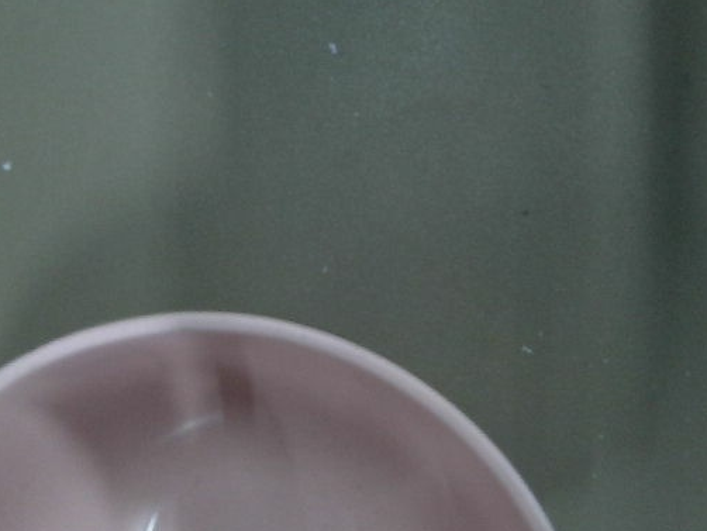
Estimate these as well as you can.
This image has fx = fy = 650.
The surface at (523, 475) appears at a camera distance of seventeen centimetres.
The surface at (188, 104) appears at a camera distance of seventeen centimetres.
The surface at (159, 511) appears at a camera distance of sixteen centimetres.
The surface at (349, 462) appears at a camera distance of sixteen centimetres.
